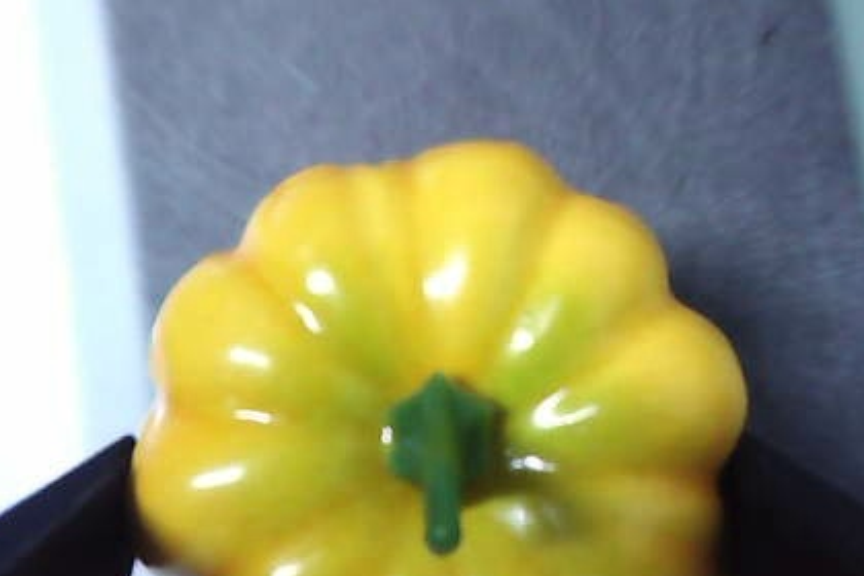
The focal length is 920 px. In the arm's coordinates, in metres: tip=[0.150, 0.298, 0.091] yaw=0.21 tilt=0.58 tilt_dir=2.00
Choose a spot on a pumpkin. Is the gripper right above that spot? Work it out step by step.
Pumpkin: pixel (443, 348)
Spot straight below the gripper: (435, 464)
Error right in the image ≈ 0.003 m
Error up in the image ≈ 0.014 m
Image right, in the arm's axes = (cos(yaw), sin(yaw)) = (cos(0.21), sin(0.21)) = (0.978, 0.208)
Image up, in the arm's axes = (-sin(yaw), cos(yaw)) = (-0.208, 0.978)
Move = error right × image right + error up × image up = 0.003 × (0.978, 0.208) + 0.014 × (-0.208, 0.978) = (0.000, 0.014) m
New position = tip + move = (0.150, 0.298) + (0.000, 0.014) = (0.150, 0.312) m
Distance to move = √(0.000² + 0.014²) = 0.014 m
Lined up (within 0.02 m)? 0.014 < 0.02, so yes
